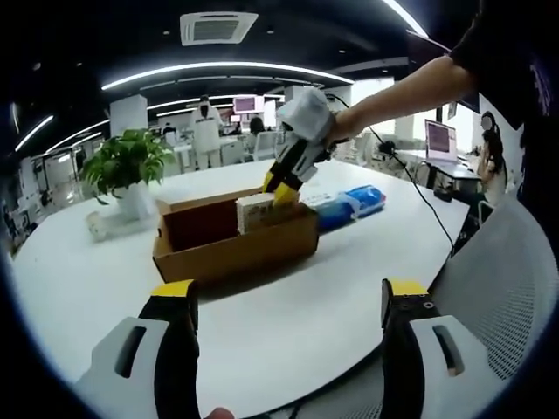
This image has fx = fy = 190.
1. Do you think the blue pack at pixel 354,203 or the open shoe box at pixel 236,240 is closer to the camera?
The open shoe box
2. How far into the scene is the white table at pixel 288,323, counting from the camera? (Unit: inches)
Around 8.7 inches
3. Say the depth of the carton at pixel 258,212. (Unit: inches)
Around 12.0 inches
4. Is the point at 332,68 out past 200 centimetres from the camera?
Yes
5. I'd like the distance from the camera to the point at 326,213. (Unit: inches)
Around 16.9 inches
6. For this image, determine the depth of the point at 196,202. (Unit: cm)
Around 50.1 centimetres
